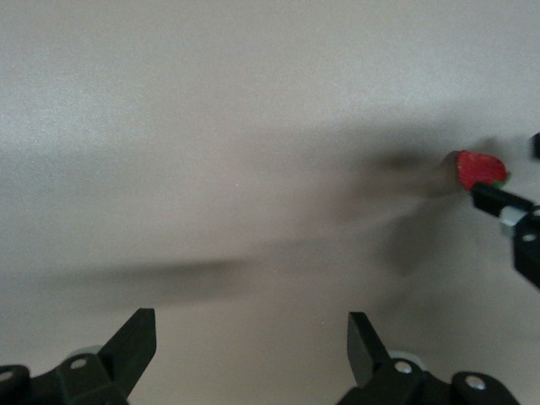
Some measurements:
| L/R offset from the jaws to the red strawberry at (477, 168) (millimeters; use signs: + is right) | 157 |
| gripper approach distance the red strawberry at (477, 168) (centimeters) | 7.6 |
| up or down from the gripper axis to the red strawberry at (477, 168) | up |
